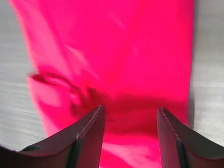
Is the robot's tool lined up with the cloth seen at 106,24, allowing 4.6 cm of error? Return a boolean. True
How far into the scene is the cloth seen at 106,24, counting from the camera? 21.0 cm.
